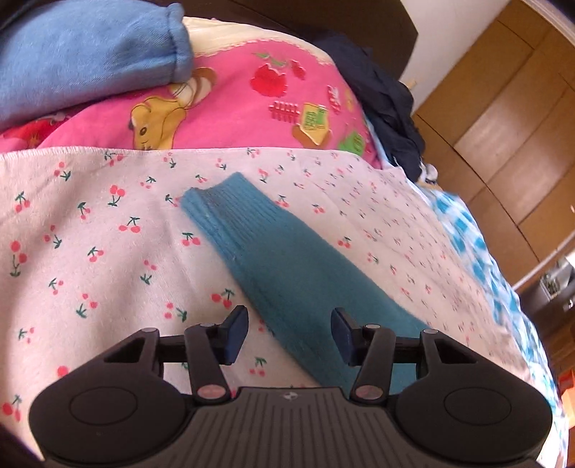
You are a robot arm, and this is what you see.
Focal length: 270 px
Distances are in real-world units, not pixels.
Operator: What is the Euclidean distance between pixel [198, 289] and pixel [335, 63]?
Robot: Approximately 52.2 centimeters.
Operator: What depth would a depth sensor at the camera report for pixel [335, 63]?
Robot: Close to 44.9 centimeters.
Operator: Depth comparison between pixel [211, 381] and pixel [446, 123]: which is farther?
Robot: Probably pixel [446, 123].
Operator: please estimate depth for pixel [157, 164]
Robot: Somewhere near 18.4 centimeters.
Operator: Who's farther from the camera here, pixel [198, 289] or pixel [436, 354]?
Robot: Pixel [198, 289] lies farther out.
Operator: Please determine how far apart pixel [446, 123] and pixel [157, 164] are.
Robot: Just about 224.8 centimeters.
